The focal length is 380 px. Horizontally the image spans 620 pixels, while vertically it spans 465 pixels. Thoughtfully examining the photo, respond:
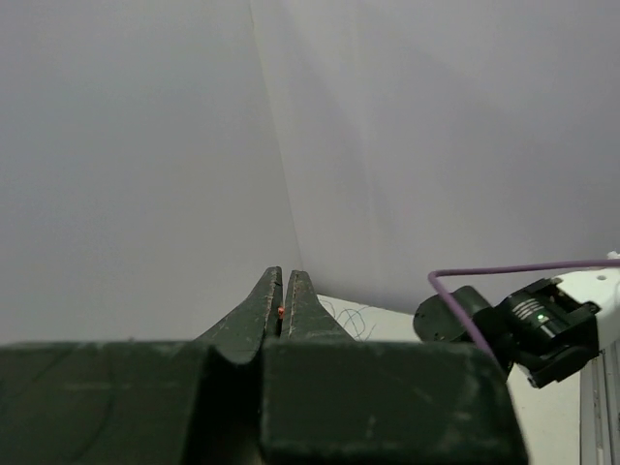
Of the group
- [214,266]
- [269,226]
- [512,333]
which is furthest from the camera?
[269,226]

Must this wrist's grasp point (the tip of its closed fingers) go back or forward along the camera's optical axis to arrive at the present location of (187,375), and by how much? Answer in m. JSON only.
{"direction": "back", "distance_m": 0.112}

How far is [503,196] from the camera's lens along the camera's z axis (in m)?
0.760

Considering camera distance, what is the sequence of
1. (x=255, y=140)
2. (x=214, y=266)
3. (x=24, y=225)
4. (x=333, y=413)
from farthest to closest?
1. (x=255, y=140)
2. (x=214, y=266)
3. (x=24, y=225)
4. (x=333, y=413)

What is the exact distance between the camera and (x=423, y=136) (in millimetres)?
787

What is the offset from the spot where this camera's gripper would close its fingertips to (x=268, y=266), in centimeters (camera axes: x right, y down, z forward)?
(-8.6, 6.6, 87.8)

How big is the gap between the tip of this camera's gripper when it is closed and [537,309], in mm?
323

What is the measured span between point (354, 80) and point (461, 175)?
30.2 cm

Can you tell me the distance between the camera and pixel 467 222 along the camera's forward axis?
82.6 cm

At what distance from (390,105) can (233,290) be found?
551 mm

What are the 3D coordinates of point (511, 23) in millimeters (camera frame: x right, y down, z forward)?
(344, -351, 621)

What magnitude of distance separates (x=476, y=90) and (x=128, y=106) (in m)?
0.621

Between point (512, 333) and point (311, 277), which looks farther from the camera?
point (311, 277)

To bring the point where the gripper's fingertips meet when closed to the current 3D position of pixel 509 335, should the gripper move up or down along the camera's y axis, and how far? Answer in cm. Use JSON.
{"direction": "down", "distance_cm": 7.6}

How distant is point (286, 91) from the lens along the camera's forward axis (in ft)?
2.983

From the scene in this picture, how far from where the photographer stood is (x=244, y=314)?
0.097 metres

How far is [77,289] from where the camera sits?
0.609 metres

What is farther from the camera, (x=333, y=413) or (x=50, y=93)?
(x=50, y=93)

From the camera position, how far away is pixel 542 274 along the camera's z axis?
785 mm

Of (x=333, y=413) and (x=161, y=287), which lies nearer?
(x=333, y=413)

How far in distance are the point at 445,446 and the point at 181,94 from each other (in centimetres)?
79.9

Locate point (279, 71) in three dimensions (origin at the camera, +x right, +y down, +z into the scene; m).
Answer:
(-0.055, -0.389, 0.893)

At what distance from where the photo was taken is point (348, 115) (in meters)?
0.855

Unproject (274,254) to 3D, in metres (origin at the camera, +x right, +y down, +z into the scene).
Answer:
(-0.077, 0.049, 1.042)

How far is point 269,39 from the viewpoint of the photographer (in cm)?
86.5

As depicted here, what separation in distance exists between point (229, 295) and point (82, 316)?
343 millimetres

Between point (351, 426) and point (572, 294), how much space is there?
42.4 centimetres
